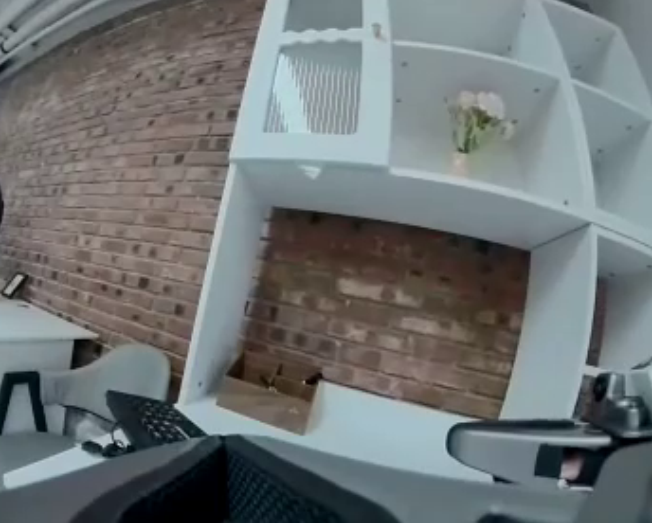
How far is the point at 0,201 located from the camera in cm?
64.1

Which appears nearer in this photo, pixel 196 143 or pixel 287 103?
pixel 287 103

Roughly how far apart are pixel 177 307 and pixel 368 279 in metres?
0.575

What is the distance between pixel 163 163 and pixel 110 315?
0.599 meters

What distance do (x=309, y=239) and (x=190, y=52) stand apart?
997 mm

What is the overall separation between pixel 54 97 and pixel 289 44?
1628mm

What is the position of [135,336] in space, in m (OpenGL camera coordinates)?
(-0.620, -0.248, -0.780)

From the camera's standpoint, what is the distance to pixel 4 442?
1.111 feet

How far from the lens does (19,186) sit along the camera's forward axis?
0.979m

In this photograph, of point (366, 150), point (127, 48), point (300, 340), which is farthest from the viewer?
point (127, 48)

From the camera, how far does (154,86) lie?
3.245ft

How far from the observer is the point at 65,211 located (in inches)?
35.71

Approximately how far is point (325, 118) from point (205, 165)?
0.519 metres

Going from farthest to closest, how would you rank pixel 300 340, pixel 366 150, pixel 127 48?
pixel 127 48, pixel 300 340, pixel 366 150

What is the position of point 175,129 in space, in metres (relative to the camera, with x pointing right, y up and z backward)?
(-0.521, 0.515, -0.928)

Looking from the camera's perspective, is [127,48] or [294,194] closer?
[294,194]

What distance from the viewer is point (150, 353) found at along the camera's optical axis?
2.362 feet

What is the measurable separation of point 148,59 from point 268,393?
4.877ft

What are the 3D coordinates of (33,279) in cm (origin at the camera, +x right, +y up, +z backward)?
(-131.2, -4.6, -85.2)

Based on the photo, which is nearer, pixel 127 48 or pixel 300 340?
pixel 300 340

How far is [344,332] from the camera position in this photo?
2.504 feet

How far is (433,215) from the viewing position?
663 millimetres

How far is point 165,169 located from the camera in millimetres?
897
